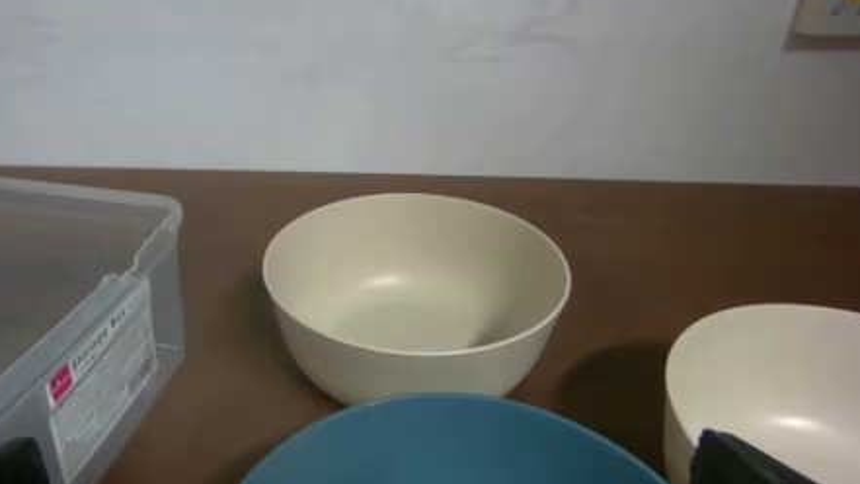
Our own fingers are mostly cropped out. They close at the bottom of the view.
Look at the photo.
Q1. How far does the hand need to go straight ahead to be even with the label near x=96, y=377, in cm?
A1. 14.9 cm.

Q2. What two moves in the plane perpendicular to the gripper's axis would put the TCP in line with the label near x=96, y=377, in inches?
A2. Left: 4.4 in, then down: 3.7 in.

